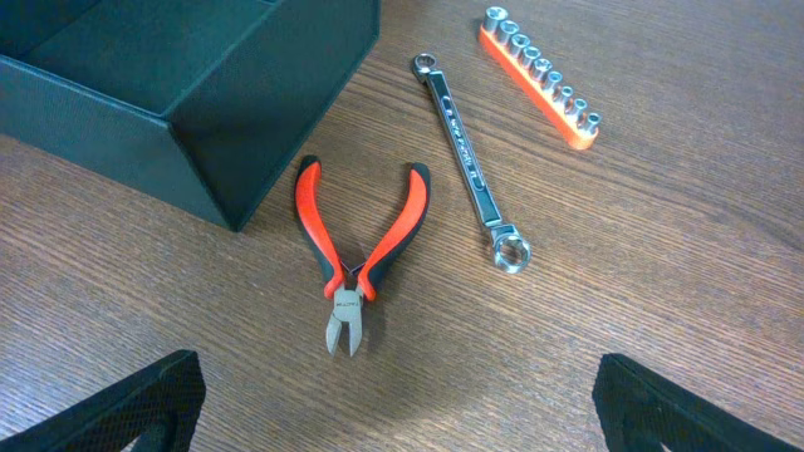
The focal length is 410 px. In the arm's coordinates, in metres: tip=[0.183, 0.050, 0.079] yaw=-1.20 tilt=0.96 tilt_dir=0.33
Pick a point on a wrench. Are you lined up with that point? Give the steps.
Wrench: at (509, 245)
Where the gripper would land, going straight down: (384, 414)
Offset right in the image ≈ 0.064 m
Offset up in the image ≈ 0.084 m
Image right, in the arm's axes = (cos(yaw), sin(yaw)) = (cos(-1.20), sin(-1.20)) = (0.362, -0.932)
Image up, in the arm's axes = (-sin(yaw), cos(yaw)) = (0.932, 0.362)
Move = offset right × image right + offset up × image up = 0.064 × (0.362, -0.932) + 0.084 × (0.932, 0.362) = (0.101, -0.029) m
Target = tip + move = (0.183, 0.050) + (0.101, -0.029) = (0.284, 0.021) m
Length of the move = √(0.101² + (-0.029)²) = 0.105 m
Lined up (within 0.02 m)? 0.105 ≥ 0.02, so no
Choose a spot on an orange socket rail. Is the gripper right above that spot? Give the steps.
Orange socket rail: at (579, 138)
Where the gripper would land, going straight down: (384, 414)
Offset right in the image ≈ 0.115 m
Offset up in the image ≈ 0.154 m
Image right, in the arm's axes = (cos(yaw), sin(yaw)) = (cos(-1.20), sin(-1.20)) = (0.362, -0.932)
Image up, in the arm's axes = (-sin(yaw), cos(yaw)) = (0.932, 0.362)
Move = offset right × image right + offset up × image up = 0.115 × (0.362, -0.932) + 0.154 × (0.932, 0.362) = (0.185, -0.051) m
Target = tip + move = (0.183, 0.050) + (0.185, -0.051) = (0.368, -0.001) m
Length of the move = √(0.185² + (-0.051)²) = 0.192 m
Lined up (within 0.02 m)? 0.192 ≥ 0.02, so no
